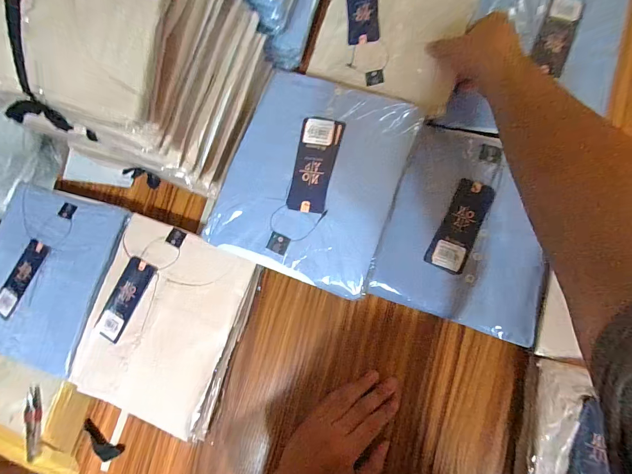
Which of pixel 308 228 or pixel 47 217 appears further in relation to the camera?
pixel 47 217

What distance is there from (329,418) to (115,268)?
1.211 feet

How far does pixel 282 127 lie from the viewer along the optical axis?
0.401 meters

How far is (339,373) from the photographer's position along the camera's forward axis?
1.419 ft

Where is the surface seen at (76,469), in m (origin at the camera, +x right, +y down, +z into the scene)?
(-0.355, 0.345, 0.476)

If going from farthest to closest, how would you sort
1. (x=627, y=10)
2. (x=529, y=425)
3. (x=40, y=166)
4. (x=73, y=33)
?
(x=40, y=166)
(x=627, y=10)
(x=529, y=425)
(x=73, y=33)

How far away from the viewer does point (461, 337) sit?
414 mm

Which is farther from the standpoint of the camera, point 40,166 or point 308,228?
point 40,166

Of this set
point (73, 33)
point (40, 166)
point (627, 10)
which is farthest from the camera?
point (40, 166)

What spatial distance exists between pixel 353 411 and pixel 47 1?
518mm

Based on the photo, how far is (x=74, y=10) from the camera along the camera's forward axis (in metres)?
0.261

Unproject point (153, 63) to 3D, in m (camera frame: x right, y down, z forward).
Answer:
(-0.131, -0.140, 0.258)

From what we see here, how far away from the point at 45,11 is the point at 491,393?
598 mm

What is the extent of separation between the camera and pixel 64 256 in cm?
47.7

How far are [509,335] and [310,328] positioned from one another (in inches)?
10.01

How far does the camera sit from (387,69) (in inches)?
17.84

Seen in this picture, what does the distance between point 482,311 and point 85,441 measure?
596 mm

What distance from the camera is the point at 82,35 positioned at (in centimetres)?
26.2

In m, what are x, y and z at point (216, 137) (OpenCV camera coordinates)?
(-0.122, -0.122, 0.395)

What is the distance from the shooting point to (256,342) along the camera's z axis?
46.3 centimetres

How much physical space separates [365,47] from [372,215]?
26.4cm

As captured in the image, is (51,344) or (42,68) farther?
(51,344)

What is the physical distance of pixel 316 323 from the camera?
17.86 inches
